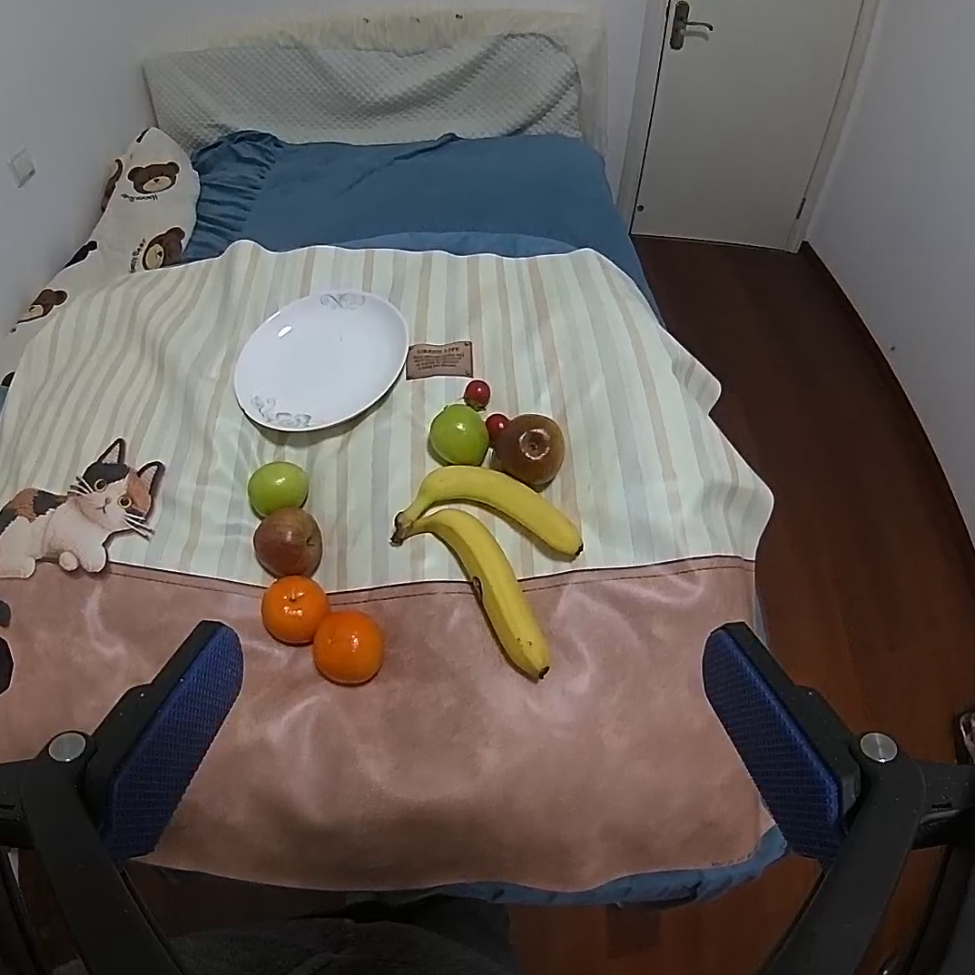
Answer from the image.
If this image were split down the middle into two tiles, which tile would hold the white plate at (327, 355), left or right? Left
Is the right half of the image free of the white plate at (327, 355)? Yes
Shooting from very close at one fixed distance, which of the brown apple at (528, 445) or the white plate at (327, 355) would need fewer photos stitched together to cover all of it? The brown apple
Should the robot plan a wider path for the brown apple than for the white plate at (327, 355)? No
